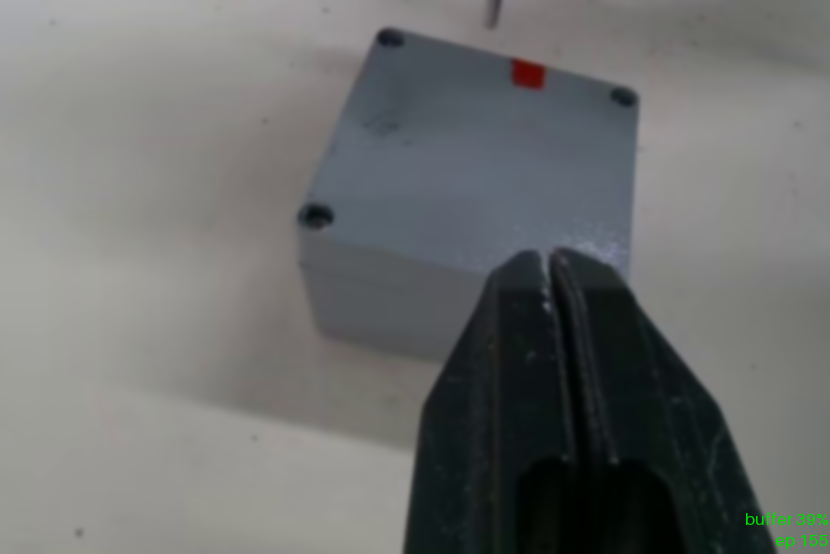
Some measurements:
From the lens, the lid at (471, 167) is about 14.5 centimetres away.
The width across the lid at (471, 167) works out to 7.5 centimetres.
